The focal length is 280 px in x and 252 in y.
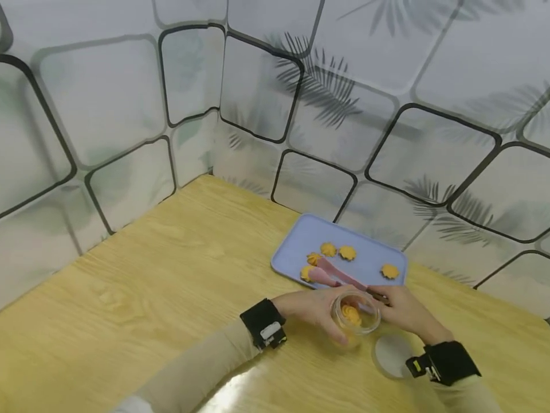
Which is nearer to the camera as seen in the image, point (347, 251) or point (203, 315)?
point (203, 315)

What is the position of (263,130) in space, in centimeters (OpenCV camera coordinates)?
(-2.4, -19.1, 63.1)

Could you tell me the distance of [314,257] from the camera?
62.5 centimetres

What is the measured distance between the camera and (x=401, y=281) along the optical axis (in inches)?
24.27

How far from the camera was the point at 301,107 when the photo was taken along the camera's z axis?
56.5cm

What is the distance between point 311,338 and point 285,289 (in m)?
0.113

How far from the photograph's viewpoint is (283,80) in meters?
0.546

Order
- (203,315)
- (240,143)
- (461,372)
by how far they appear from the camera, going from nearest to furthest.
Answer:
(461,372)
(203,315)
(240,143)

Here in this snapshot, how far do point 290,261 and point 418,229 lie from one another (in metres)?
0.314

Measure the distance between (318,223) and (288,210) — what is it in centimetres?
9.4

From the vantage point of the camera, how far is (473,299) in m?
0.632

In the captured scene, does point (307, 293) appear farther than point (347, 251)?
No

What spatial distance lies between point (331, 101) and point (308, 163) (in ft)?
0.549

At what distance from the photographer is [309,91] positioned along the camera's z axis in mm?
537

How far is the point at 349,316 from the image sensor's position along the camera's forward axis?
48.4 centimetres

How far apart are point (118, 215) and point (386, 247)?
616 millimetres

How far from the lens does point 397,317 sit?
454mm

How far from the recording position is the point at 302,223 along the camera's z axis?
708mm

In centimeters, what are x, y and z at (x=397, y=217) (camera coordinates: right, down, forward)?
(29.4, 2.8, 62.9)

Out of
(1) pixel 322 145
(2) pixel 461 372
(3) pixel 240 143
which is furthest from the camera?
(3) pixel 240 143

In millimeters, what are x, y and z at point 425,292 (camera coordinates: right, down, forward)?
(369, 233, 637)

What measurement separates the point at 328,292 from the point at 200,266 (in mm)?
268
